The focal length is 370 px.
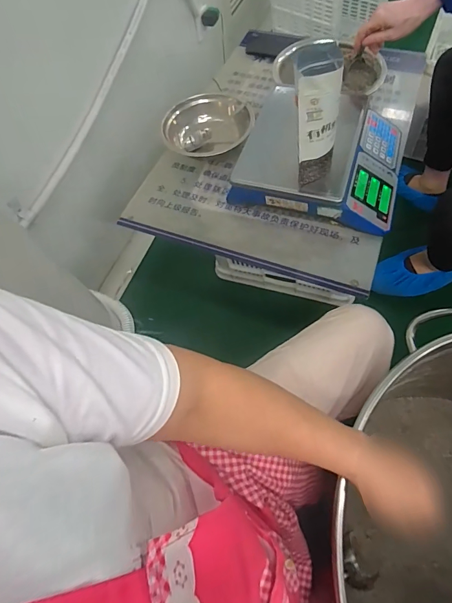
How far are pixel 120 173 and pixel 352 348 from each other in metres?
0.813

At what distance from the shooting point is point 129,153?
101.5 centimetres

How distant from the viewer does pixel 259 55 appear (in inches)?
38.99

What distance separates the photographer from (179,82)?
0.990 m

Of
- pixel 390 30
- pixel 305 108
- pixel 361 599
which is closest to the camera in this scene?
pixel 305 108

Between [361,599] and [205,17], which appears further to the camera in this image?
[205,17]

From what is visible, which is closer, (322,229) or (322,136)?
(322,136)

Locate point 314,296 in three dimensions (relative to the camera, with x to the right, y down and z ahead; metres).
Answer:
(0.258, -0.023, 1.041)

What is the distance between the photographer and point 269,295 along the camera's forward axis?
3.575 ft

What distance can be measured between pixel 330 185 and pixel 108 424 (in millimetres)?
593

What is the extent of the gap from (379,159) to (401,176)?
49.6 centimetres

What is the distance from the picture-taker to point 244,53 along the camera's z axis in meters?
1.019

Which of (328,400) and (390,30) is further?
(390,30)

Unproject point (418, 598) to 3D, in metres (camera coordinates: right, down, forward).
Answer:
(0.369, 0.548, 0.759)

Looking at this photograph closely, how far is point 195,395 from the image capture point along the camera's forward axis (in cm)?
35.7

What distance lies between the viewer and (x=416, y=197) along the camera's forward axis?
3.613 feet

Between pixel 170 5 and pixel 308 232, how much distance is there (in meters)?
0.783

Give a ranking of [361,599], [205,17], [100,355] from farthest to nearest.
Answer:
[205,17]
[361,599]
[100,355]

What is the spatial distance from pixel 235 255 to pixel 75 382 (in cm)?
52.3

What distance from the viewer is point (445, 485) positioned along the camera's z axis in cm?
83.6

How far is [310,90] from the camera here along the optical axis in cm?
46.2

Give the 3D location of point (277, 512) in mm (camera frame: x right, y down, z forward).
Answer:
(68, 251, 495)

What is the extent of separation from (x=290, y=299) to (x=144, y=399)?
2.716 feet
